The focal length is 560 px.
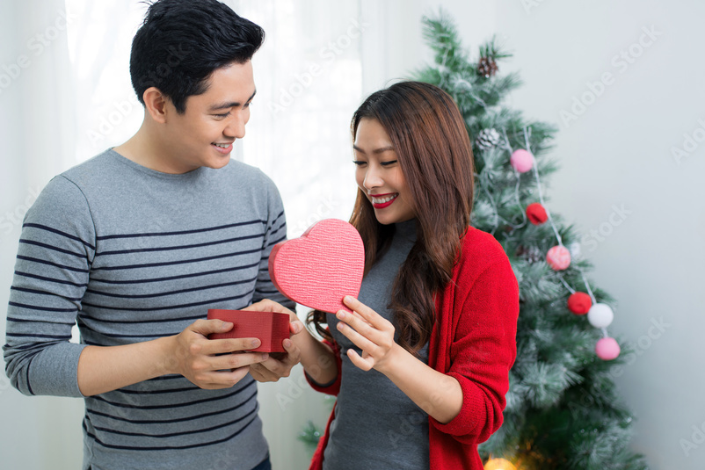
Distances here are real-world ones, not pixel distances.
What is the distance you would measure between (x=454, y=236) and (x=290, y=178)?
145 centimetres

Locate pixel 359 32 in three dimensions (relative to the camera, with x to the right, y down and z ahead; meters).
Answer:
(0.04, -0.92, 2.59)

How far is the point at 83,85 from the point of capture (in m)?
2.18

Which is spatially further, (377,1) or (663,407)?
(377,1)

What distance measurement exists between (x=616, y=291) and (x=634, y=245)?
0.21 m

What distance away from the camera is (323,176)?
2560 millimetres

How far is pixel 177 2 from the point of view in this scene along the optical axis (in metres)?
1.14

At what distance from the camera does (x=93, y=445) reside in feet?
4.05

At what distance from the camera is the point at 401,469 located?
3.77ft

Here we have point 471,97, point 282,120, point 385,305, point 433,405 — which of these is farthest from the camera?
point 282,120

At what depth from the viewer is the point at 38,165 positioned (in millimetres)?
2142

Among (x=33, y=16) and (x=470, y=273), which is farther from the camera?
(x=33, y=16)

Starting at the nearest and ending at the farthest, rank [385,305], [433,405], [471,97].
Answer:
1. [433,405]
2. [385,305]
3. [471,97]

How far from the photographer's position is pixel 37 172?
2142 mm

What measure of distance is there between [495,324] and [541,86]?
1.87 meters

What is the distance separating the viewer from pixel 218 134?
3.77ft

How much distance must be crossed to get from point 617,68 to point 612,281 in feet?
2.81

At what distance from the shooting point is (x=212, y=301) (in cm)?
125

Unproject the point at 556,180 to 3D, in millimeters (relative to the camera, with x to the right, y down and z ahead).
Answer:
(929, -248, 2550)

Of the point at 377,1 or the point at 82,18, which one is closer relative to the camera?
the point at 82,18

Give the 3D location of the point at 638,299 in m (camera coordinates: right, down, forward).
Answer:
(1.13, 0.25, 2.19)

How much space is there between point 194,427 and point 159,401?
95 millimetres

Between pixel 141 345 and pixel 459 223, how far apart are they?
672 millimetres
